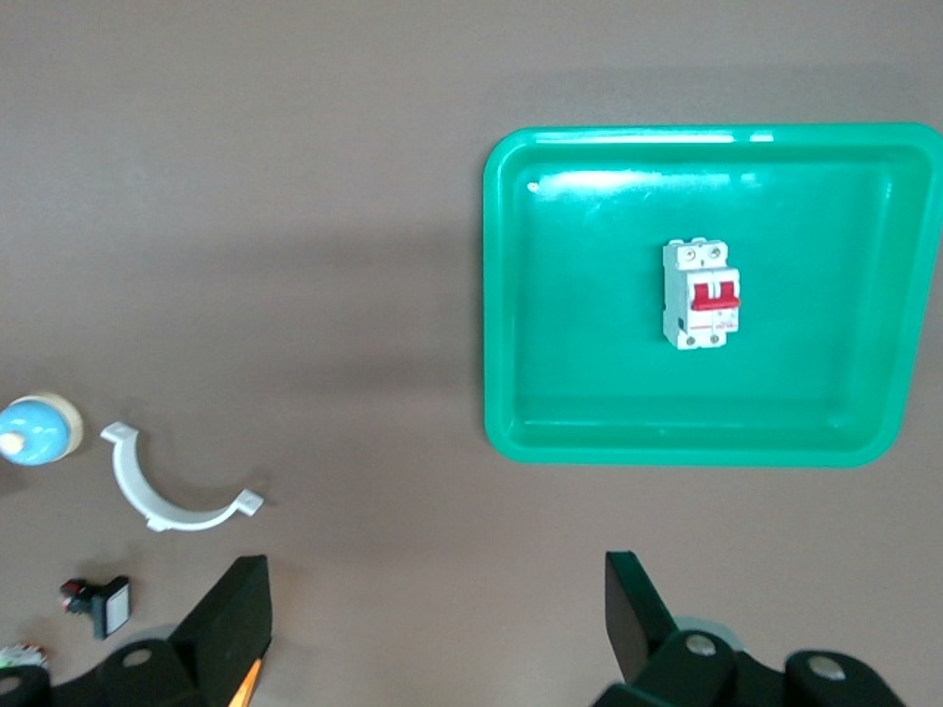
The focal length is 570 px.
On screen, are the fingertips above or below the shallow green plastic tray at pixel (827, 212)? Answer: The fingertips appear below the shallow green plastic tray at pixel (827, 212) in the photo.
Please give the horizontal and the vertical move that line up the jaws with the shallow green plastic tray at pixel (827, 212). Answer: I'd say 28.5 cm to the right and 13.7 cm up.
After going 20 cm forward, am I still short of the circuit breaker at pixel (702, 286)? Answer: Yes.
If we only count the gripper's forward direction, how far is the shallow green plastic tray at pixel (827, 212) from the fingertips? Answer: 28.7 cm in the pointing direction.
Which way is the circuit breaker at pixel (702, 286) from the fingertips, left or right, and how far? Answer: Around 17.0 cm to the right.
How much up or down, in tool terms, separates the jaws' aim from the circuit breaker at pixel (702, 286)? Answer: 8.1 cm up in the tool frame.
